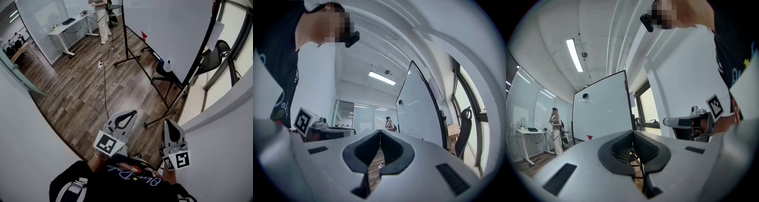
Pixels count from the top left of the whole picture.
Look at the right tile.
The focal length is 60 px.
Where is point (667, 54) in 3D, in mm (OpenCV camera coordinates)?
(360, -468, 461)

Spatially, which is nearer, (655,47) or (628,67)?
(655,47)

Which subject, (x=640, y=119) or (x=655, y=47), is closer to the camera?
(x=655, y=47)

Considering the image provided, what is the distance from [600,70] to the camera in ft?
8.033

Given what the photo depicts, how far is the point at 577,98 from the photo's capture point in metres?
0.915

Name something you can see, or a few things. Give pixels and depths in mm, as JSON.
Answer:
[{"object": "whiteboard", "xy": [601, 106], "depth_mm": 702}]

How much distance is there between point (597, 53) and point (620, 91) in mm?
2218

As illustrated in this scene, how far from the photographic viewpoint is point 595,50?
1514mm

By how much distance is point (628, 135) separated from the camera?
0.090 metres

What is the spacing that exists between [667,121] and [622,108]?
1.662 feet

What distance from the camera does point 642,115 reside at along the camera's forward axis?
5.030 ft

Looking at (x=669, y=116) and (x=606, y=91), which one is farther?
(x=606, y=91)

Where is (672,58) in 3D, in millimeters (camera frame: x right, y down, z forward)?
(379, -402, 428)

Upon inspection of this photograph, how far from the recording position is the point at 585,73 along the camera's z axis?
2363mm

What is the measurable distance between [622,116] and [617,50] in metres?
0.943

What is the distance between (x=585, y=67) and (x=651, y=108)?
3.124m

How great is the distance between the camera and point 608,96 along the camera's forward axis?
0.701 meters

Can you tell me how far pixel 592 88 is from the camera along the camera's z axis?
0.829 metres
